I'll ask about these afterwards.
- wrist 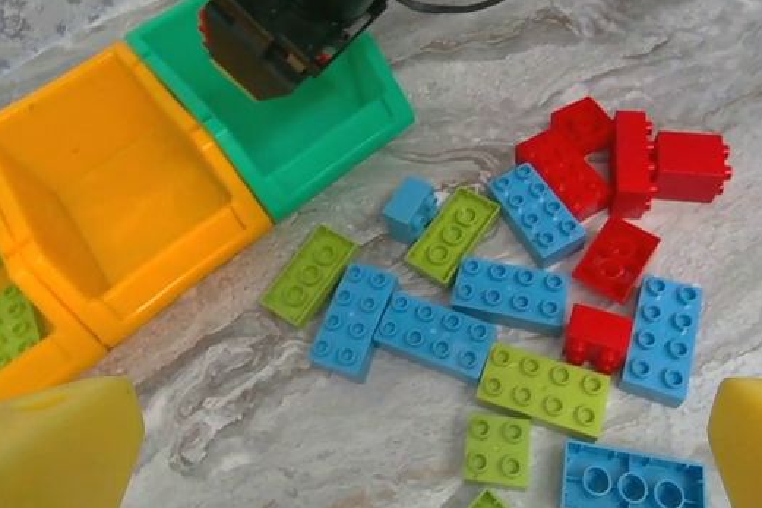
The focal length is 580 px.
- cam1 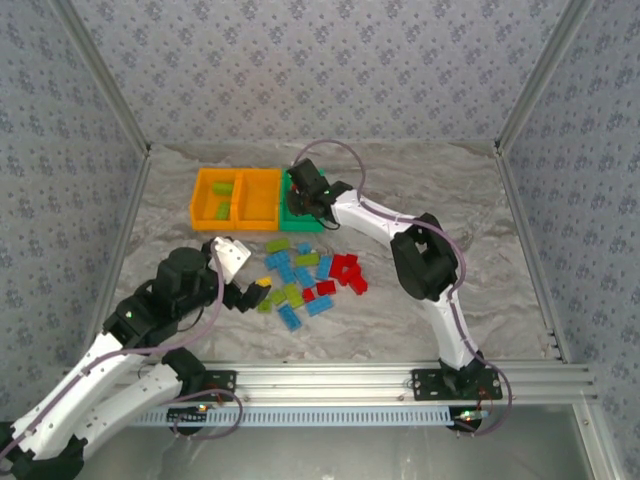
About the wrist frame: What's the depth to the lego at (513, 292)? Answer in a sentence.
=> In camera coordinates, the lego at (513, 292) has a depth of 13.0 inches.
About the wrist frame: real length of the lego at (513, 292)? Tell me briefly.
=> Physically, the lego at (513, 292) is about 2.5 inches in length.
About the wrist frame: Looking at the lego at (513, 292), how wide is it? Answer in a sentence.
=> The width across the lego at (513, 292) works out to 1.4 inches.
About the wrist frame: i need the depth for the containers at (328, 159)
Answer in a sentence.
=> Seen from the camera, the containers at (328, 159) lie at a depth of 14.9 inches.
